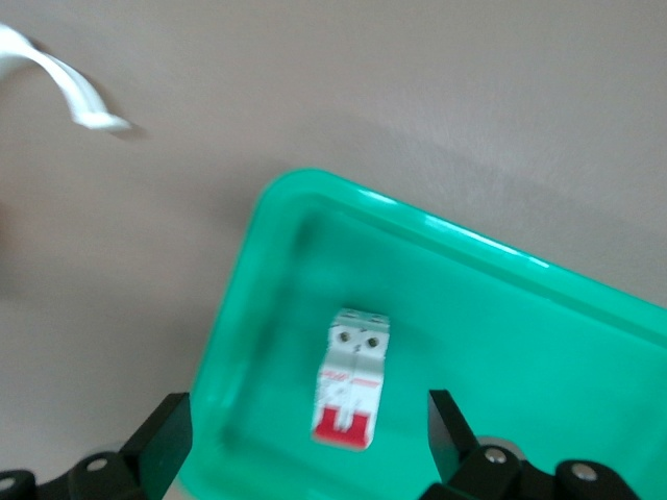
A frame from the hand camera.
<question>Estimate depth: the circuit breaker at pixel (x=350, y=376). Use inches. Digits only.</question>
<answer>8.9</answer>
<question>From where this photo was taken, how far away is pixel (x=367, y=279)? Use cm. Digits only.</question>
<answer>28.4</answer>
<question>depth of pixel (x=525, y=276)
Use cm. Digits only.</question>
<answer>24.9</answer>
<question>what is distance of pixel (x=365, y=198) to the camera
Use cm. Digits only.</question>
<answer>25.8</answer>
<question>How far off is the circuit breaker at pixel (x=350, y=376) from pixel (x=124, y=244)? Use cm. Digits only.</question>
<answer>20.4</answer>
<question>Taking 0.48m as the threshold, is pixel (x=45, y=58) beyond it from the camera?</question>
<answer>no</answer>
